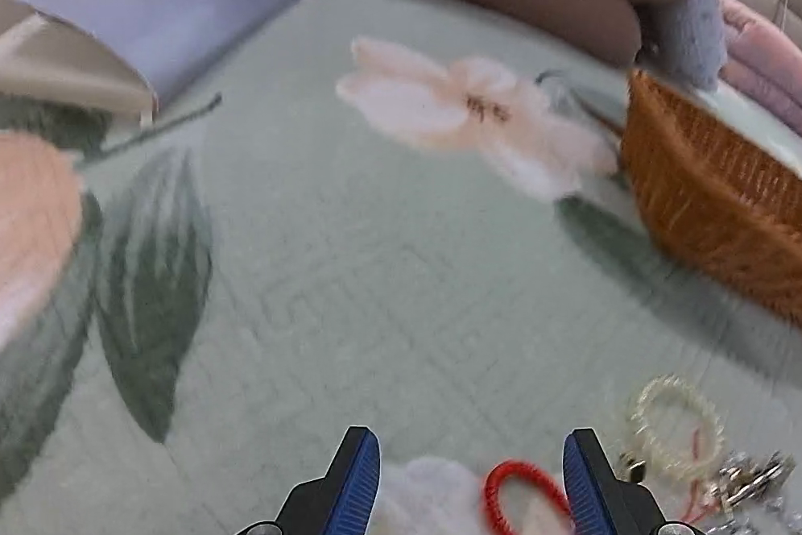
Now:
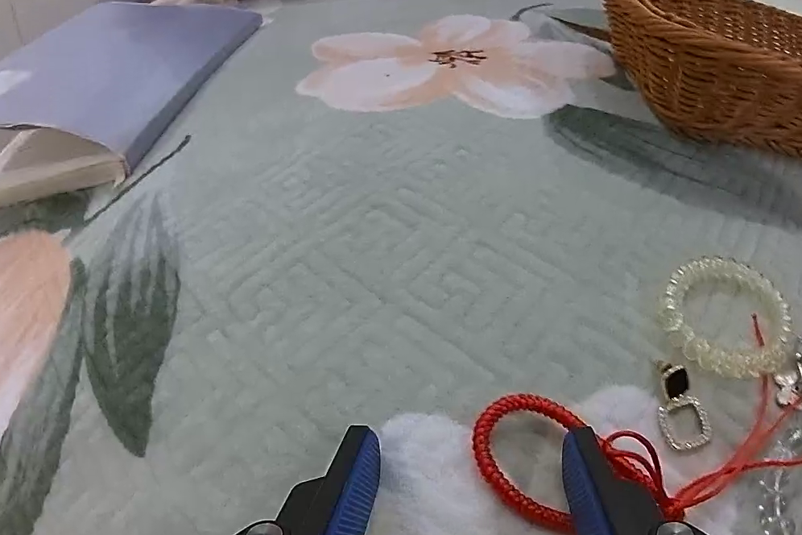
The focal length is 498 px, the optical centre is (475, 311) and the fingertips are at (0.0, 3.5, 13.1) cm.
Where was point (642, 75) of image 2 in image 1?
[645, 188]
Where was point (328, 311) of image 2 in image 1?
[362, 341]
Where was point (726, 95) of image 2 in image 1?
[715, 234]
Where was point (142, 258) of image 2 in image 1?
[168, 221]
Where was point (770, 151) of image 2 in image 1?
[730, 285]
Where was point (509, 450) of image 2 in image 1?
[510, 504]
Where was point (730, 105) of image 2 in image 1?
[715, 243]
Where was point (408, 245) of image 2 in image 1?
[435, 295]
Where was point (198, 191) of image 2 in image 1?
[232, 166]
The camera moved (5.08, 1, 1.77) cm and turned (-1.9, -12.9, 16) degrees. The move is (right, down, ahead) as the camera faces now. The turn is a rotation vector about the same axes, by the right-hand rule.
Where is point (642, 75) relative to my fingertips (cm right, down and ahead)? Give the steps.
Match in image 1: (645, 188)
Lens distortion: too large to triangulate
Depth ≈ 25.4 cm
Right of the camera ≈ 9.6 cm
Down from the camera ≈ -13.7 cm
From the fingertips = (right, down, depth) - fingertips = (9.6, -13.7, 25.4) - (0.0, 3.5, 13.1) = (9.6, -17.2, 12.3) cm
If I closed now, would that point be between the fingertips? no
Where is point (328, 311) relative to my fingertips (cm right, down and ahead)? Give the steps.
Match in image 1: (362, 341)
Lens distortion: small
Without the rotation = (362, 341) rotated by (1.9, 12.9, -16) degrees = (485, 338)
Shift in x = 485 - 328 = 157 px
Pixels from centre = 485 - 475 = 10 px
Depth = (focal length · move right - pixels from centre · move ahead) / shift = (498 · 5.08 - 10 · 1.77) / 157 = (2529.84 - 17.7) / 157 = 2512.14 / 157 = 16.0 cm
Right of the camera ≈ -4.9 cm
Down from the camera ≈ 0.0 cm
From the fingertips = (right, down, depth) - fingertips = (-4.9, 0.0, 16.0) - (0.0, 3.5, 13.1) = (-4.9, -3.5, 2.9) cm
If I closed now, would that point be between the fingertips? no
